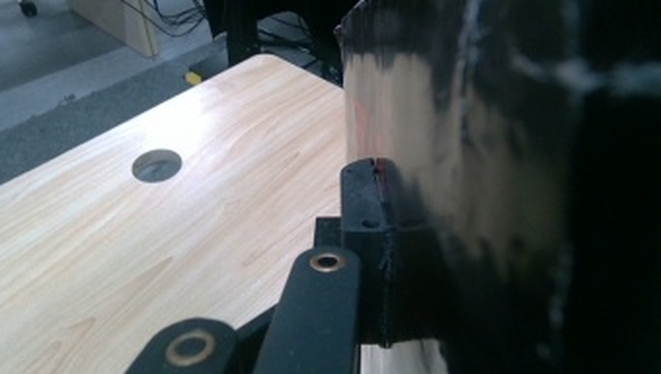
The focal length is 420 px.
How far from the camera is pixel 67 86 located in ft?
4.84

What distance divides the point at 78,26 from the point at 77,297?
1.82m

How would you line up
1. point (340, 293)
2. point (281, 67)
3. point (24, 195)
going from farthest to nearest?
point (281, 67), point (24, 195), point (340, 293)

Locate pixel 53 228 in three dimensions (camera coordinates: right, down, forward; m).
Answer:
(-0.249, 0.038, 0.387)

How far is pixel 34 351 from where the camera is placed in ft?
1.03

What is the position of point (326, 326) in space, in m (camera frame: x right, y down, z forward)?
(0.000, 0.020, 0.061)

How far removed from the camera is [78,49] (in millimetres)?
1640

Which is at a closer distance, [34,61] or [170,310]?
[170,310]

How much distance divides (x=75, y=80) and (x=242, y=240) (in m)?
1.45

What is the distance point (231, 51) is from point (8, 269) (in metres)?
1.30

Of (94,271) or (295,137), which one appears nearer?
(94,271)

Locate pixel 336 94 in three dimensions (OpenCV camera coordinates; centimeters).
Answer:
(0.8, -12.3, 55.8)

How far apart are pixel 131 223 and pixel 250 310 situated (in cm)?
14.6

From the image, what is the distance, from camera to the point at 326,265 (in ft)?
0.25

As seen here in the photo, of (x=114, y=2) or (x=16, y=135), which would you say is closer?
(x=16, y=135)

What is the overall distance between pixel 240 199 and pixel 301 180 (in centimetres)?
6.6

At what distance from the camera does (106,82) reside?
150.8cm

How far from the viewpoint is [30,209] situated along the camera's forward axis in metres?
0.40

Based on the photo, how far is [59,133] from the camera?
1314mm

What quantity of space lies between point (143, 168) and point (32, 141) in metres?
1.10

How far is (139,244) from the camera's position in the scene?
38.2 centimetres

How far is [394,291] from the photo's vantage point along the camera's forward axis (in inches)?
3.49

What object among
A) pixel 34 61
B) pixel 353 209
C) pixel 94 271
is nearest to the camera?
pixel 353 209
